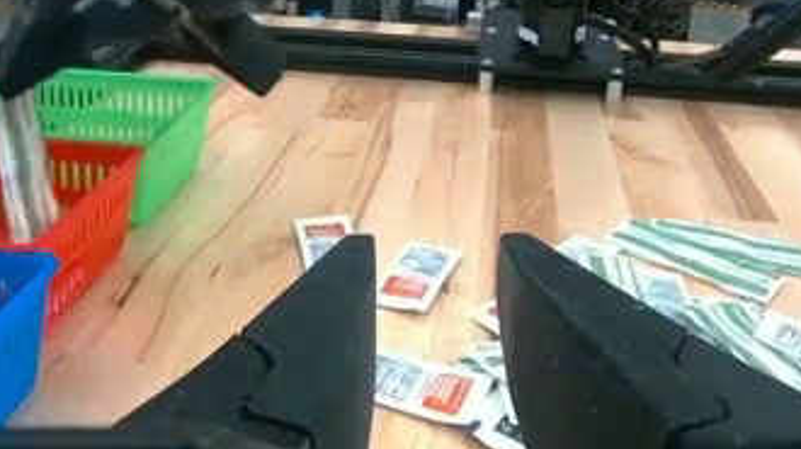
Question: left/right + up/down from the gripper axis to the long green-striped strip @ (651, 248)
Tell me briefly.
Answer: It's 14.4 centimeters right and 14.9 centimeters down.

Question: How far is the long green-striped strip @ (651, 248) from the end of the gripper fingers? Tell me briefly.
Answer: 35.6 centimeters away.

